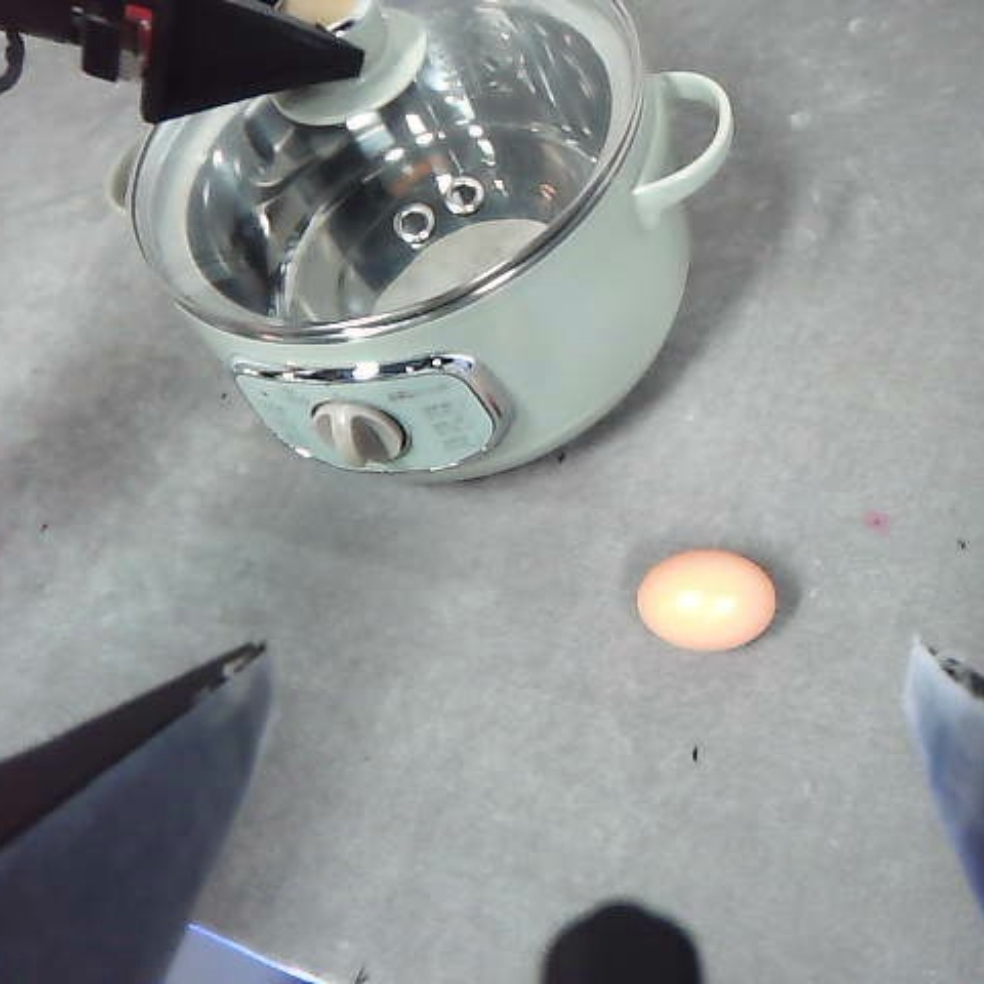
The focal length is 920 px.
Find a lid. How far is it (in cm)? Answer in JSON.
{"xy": [300, 220], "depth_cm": 46.2}
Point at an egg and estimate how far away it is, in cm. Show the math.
Location: (706, 599)
Opposite edges: (638, 600), (775, 600)
Span in the image = 775 - 638 = 137 px
Actual span ≈ 5.8 cm
Distance from the camera = focal length * actual span / span in the image = 920 * 5.8 / 137 = 38.9 cm
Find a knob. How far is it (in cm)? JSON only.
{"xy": [359, 431], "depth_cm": 38.6}
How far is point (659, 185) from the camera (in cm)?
37.7
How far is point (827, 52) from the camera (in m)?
0.57
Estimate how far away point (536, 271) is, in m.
0.36
